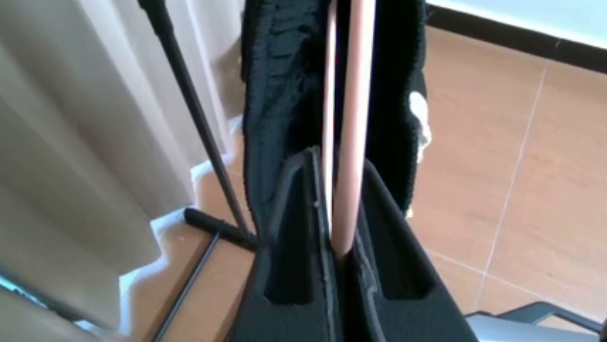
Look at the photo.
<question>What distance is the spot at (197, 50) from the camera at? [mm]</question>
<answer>Measured from the camera, the spot at (197, 50) is 1082 mm away.</answer>
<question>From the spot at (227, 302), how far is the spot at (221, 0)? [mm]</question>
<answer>Taking depth into account, the spot at (227, 302) and the spot at (221, 0) are 767 mm apart.</answer>
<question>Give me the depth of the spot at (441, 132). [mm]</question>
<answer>Measured from the camera, the spot at (441, 132) is 1460 mm away.</answer>
